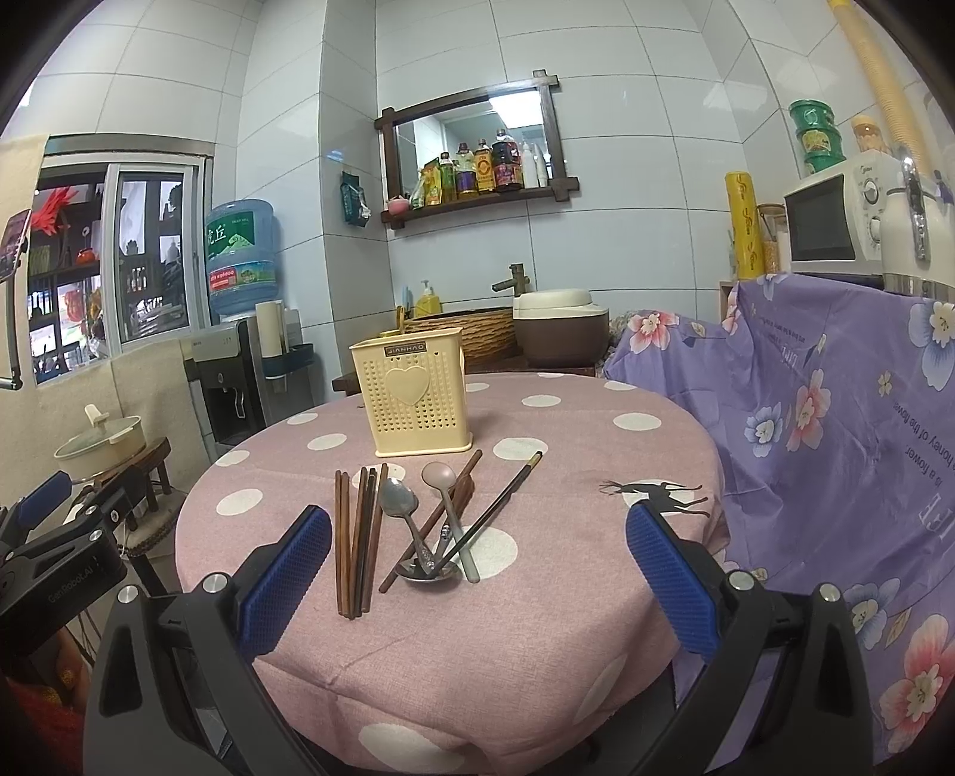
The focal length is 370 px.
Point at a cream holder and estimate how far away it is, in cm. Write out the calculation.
Pixel: (413, 397)
Edges: (364, 399), (464, 389)
Size in pixels = sqrt((464 - 364)^2 + (399 - 389)^2) = 100 px
True size: about 13.2 cm
Distance from the camera = focal length * true size / size in pixels = 370 * 13.2 / 100 = 48.8 cm
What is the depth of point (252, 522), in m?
0.336
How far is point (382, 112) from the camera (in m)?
1.179
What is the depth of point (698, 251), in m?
1.055
